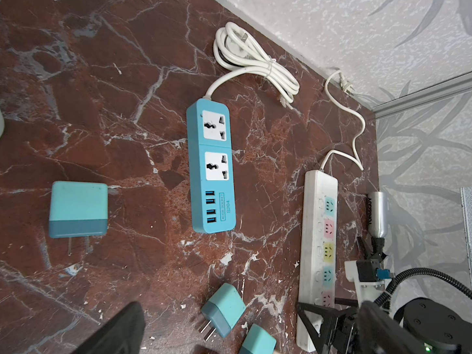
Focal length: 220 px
Query: In a NumPy image array indexed as img[row, col] with row 0 at the top, is the row index of the teal plug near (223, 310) smaller than that of the blue power strip near (210, 149)?
Result: no
Query: If you flipped this picture across its horizontal axis, on which side of the white square power strip near (316, 292) would the teal plug be: left or right?
Result: left
Query: Would denying that the white square power strip near (316, 292) is to the right of the blue power strip near (210, 149) be a mistake?
Result: yes
Query: Sweeping your gaze up the frame from its lower edge, which would you notice first, the white square power strip near (316, 292) or the blue power strip near (210, 149)?
Result: the white square power strip
